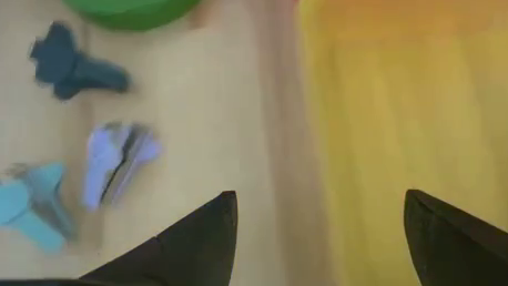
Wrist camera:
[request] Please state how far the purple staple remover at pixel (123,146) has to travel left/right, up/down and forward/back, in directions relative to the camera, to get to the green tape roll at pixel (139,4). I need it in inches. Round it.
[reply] right by 0 inches, up by 4 inches and forward by 0 inches
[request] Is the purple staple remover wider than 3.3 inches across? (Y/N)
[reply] N
